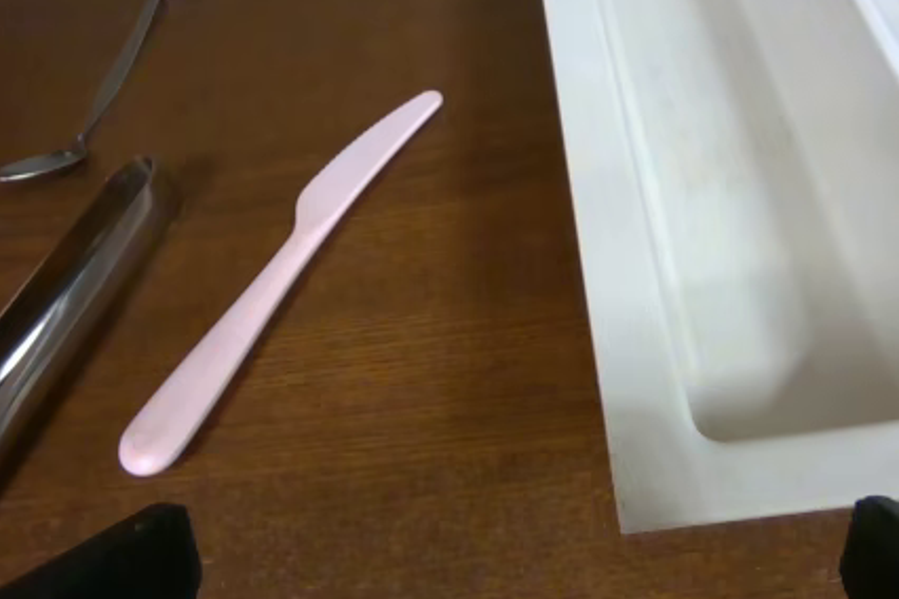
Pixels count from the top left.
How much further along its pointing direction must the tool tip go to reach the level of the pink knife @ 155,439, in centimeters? 10
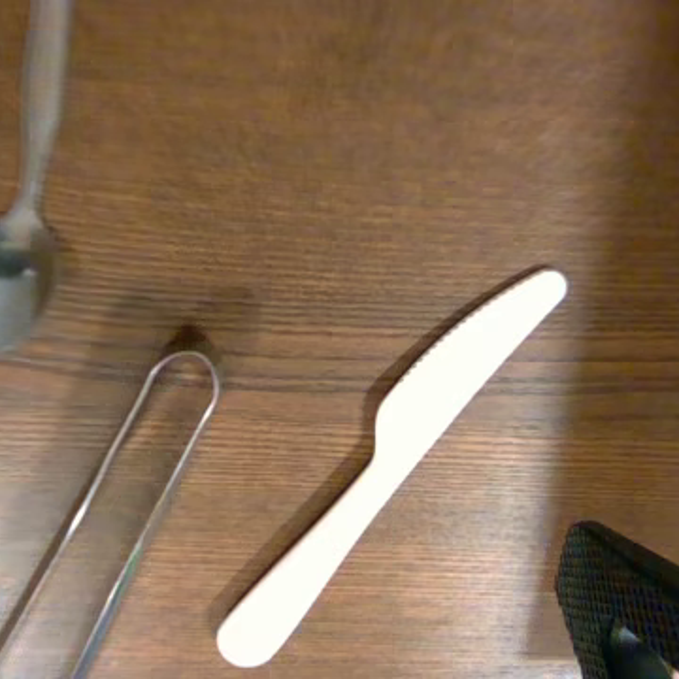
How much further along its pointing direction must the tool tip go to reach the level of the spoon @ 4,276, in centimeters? 10
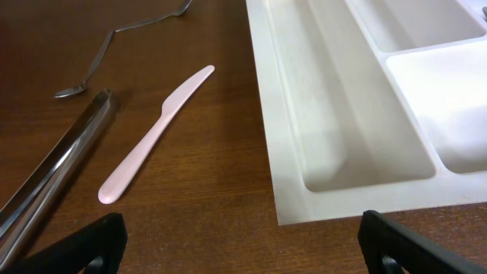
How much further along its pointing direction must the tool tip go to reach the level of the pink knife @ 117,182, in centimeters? 11
